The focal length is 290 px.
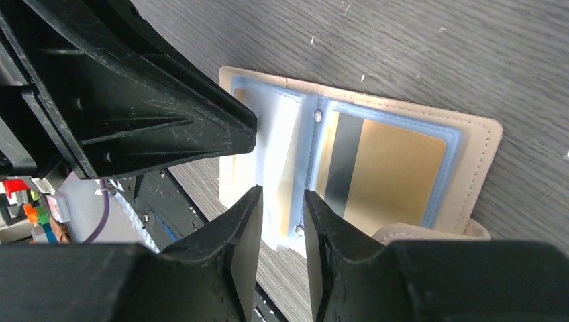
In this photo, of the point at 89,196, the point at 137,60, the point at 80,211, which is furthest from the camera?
the point at 80,211

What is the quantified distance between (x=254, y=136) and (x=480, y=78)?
10.3cm

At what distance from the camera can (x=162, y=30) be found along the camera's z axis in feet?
0.779

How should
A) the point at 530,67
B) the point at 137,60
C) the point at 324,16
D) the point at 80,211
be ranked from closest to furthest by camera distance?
1. the point at 530,67
2. the point at 137,60
3. the point at 324,16
4. the point at 80,211

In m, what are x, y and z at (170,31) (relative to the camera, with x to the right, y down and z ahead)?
(-0.092, -0.104, 0.229)

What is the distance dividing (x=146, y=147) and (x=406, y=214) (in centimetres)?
13.0

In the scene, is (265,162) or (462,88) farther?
(265,162)

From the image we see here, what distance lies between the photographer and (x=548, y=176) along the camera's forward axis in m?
0.100

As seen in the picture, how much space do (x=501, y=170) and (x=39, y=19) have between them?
17.9 cm

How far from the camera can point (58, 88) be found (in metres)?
0.112

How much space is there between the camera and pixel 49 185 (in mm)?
125

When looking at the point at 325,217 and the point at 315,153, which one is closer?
the point at 325,217

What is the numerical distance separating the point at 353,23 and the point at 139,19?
3.99 inches

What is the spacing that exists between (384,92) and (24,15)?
0.456 ft

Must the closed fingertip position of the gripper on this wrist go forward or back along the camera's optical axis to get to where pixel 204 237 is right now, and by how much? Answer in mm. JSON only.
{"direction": "back", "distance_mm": 66}

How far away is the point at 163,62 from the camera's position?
13.8cm

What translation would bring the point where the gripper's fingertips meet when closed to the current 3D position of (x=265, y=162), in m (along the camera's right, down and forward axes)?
(-0.010, -0.017, 0.034)

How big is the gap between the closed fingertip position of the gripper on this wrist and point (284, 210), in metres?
0.036

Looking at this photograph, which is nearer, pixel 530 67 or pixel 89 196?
pixel 530 67

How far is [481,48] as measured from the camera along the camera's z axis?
0.104 meters

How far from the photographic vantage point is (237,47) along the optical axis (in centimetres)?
18.5

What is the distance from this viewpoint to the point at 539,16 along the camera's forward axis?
0.093 metres

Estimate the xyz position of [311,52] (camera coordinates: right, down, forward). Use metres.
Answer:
(0.013, -0.057, 0.150)

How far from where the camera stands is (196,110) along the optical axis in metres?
0.136

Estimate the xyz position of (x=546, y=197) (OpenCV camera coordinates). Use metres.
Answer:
(0.092, 0.013, 0.101)

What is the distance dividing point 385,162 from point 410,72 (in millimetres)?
40

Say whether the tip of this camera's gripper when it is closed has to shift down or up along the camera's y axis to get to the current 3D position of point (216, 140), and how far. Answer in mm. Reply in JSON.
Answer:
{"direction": "up", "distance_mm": 28}
